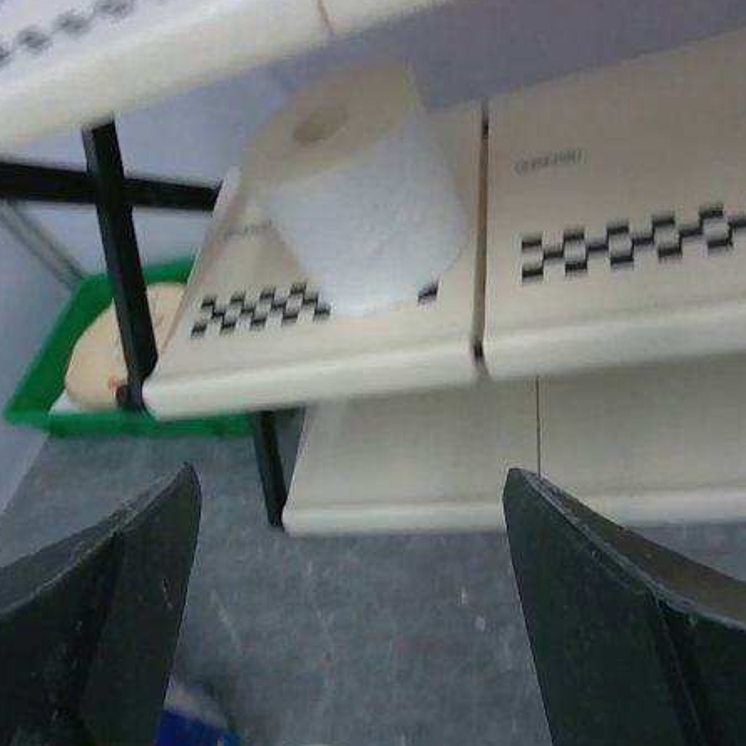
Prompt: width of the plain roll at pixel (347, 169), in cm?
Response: I'd estimate 10.8 cm.

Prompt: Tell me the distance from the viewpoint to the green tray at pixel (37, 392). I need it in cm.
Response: I'd say 82.9 cm.

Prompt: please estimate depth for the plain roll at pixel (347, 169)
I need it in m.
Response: 0.342 m from the camera.

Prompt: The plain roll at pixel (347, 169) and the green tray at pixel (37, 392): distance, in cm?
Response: Close to 64.3 cm.

